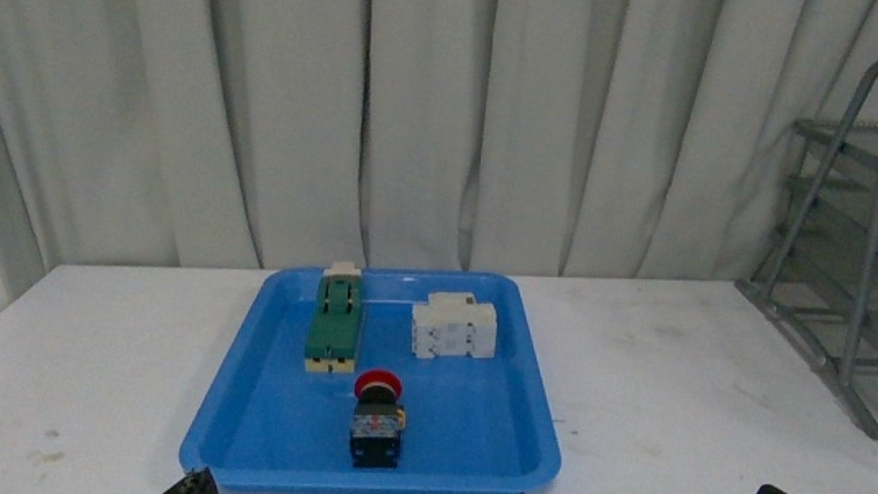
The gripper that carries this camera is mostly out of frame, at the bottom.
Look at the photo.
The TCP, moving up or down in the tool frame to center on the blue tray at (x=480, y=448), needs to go 25.5 cm down.
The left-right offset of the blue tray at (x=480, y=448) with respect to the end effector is 4.3 cm to the right.
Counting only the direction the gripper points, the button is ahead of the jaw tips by 30.9 cm.
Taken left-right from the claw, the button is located 3.5 cm to the left.
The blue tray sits 50.6 cm from the camera.
